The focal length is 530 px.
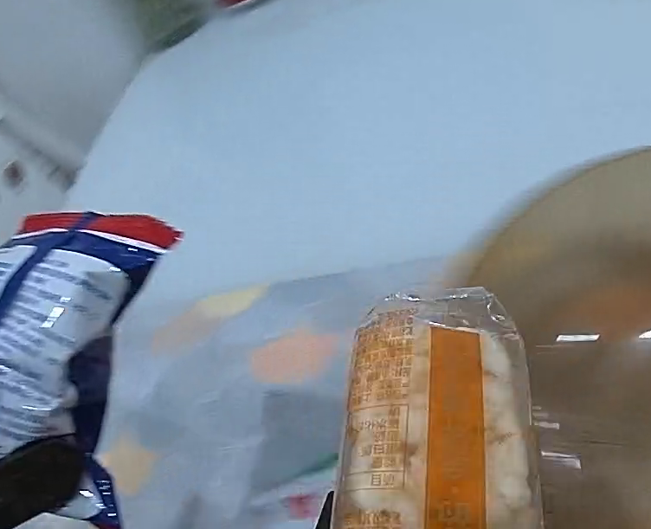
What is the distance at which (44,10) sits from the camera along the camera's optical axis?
0.65 meters

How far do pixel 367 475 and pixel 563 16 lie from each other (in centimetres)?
52.1

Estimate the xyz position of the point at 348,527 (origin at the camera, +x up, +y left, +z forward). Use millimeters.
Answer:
(-39, -3, 74)

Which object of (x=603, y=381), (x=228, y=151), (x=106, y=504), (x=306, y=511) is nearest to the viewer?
(x=106, y=504)

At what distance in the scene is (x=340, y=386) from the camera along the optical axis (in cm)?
28.8

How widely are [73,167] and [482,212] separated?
0.67 meters

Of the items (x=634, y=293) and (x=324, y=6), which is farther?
(x=324, y=6)

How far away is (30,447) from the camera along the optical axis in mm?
118

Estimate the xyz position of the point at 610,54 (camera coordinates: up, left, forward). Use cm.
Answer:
(19.6, -23.5, 39.7)

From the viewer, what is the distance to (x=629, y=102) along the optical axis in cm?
35.4

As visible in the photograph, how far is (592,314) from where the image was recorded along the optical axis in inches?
8.84

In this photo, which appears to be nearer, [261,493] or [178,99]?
[261,493]

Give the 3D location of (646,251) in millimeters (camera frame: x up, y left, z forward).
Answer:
(11, -146, 217)

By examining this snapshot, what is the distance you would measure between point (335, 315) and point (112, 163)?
0.42 meters

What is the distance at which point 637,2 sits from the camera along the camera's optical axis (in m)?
0.44

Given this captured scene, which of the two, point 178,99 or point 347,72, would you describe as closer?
point 347,72

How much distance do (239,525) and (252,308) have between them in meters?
0.14

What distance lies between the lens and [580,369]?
0.22 m

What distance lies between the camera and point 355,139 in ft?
1.43

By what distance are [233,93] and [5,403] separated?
50.8cm

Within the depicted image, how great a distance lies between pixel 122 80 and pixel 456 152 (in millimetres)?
612

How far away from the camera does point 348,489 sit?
7.9cm

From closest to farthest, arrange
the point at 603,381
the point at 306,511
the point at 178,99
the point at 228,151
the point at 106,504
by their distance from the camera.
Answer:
the point at 106,504 < the point at 603,381 < the point at 306,511 < the point at 228,151 < the point at 178,99
